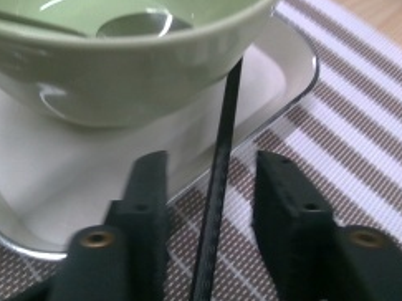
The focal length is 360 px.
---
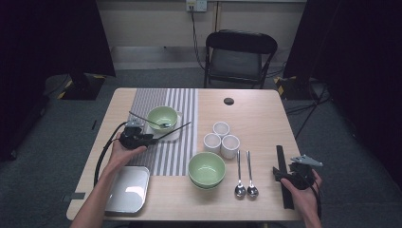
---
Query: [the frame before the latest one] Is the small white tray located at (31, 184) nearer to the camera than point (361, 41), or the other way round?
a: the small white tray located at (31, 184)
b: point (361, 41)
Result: a: the small white tray located at (31, 184)
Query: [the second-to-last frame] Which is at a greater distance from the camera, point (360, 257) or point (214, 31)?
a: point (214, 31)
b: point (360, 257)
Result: a: point (214, 31)
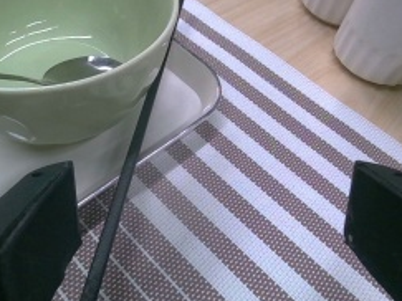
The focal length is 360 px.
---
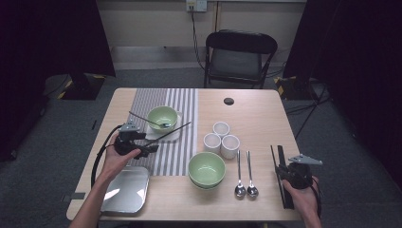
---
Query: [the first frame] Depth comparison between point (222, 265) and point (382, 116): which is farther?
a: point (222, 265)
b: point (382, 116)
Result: b: point (382, 116)
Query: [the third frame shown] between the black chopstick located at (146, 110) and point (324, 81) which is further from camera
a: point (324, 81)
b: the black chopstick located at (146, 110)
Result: a: point (324, 81)
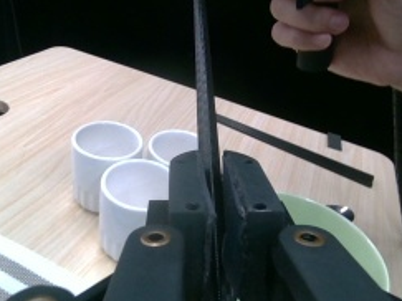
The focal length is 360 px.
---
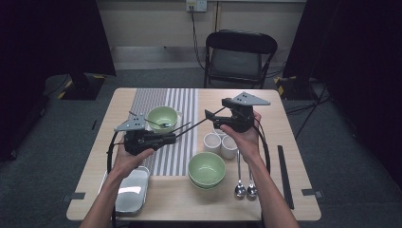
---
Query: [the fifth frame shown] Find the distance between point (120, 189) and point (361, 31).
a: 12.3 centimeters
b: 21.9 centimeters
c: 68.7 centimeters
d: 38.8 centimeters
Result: b: 21.9 centimeters
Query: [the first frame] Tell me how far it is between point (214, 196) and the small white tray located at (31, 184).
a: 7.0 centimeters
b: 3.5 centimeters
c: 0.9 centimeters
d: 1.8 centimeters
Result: a: 7.0 centimeters
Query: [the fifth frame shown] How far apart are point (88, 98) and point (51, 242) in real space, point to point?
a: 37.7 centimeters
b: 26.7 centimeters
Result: b: 26.7 centimeters
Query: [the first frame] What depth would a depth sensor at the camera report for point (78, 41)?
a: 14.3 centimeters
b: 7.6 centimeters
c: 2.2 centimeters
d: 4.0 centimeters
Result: b: 7.6 centimeters
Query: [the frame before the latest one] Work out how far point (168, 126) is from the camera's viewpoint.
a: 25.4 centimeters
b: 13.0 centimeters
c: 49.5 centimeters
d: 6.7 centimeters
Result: c: 49.5 centimeters
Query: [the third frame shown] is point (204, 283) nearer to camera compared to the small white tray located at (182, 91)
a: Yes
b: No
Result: a: Yes
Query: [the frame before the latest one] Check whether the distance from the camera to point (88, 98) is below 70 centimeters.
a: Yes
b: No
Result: a: Yes
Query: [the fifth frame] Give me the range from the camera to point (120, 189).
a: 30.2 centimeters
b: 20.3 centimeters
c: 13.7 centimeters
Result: a: 30.2 centimeters
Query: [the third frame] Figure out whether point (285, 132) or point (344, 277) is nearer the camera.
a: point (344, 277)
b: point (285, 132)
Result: a: point (344, 277)
